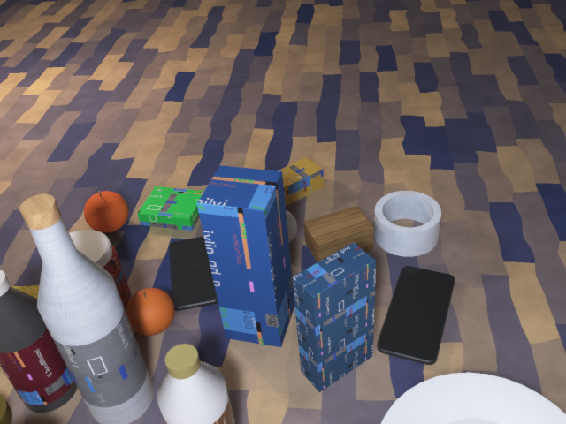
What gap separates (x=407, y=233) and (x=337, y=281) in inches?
10.35

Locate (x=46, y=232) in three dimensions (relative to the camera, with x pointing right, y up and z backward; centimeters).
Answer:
(-21.0, -1.8, -53.3)

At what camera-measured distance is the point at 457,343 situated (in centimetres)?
74.2

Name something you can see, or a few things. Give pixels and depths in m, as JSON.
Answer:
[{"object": "box", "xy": [335, 314], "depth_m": 0.637}, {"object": "phone", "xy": [191, 275], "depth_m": 0.862}, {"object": "bottle", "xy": [193, 390], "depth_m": 0.548}]

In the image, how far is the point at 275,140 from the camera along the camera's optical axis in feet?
3.746

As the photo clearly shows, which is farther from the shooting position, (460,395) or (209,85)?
(209,85)

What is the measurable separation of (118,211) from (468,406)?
58.3 cm

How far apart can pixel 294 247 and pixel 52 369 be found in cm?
37.6

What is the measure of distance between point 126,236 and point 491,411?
0.597 m

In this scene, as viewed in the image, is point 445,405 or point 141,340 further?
point 141,340

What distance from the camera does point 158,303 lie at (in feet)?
2.505

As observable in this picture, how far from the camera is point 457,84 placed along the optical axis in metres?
1.260

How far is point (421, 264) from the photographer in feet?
2.800

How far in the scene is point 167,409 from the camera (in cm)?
55.7

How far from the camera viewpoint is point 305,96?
49.85 inches

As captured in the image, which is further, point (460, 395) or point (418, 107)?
point (418, 107)

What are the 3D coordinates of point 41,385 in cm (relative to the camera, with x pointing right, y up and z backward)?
(-27.6, -19.8, -68.4)

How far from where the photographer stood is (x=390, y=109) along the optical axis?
47.16 inches
